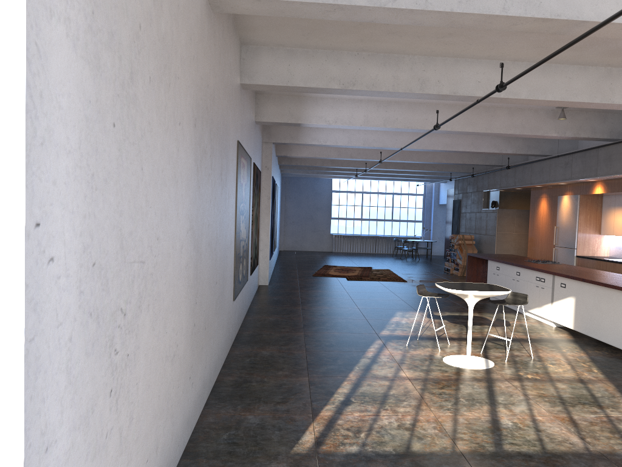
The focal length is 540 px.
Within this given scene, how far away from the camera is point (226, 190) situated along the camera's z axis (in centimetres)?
605

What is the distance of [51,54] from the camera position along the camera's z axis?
1.61 meters

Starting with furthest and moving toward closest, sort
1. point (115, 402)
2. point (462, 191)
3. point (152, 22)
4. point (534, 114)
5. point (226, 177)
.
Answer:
point (462, 191) > point (534, 114) > point (226, 177) > point (152, 22) > point (115, 402)

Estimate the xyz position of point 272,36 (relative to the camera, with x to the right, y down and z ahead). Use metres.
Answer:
(-0.77, -2.61, 6.74)

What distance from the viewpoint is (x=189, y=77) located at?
3.73 m

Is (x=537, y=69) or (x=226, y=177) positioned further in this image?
(x=537, y=69)

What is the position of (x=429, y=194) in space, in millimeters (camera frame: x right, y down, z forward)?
(4704, -2487, 26582)

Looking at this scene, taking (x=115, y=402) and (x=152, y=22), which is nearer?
(x=115, y=402)

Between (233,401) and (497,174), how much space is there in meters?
13.0

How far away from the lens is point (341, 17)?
4.64 m

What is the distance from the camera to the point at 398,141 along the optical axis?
13.2 m

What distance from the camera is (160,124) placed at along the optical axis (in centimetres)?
296

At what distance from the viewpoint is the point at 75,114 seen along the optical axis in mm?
1798

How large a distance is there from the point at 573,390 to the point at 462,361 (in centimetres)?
137

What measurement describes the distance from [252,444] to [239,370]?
196 centimetres

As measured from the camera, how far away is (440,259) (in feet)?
77.2

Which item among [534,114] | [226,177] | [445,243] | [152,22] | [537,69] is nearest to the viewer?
[152,22]

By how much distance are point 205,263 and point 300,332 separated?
3.58 m

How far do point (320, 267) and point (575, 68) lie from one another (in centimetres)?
1189

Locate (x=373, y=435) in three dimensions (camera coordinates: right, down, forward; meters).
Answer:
(0.32, 1.53, 4.35)

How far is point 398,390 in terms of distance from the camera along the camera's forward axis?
5495 mm

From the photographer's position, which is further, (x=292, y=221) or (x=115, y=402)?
(x=292, y=221)

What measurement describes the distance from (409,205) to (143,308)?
2450 cm
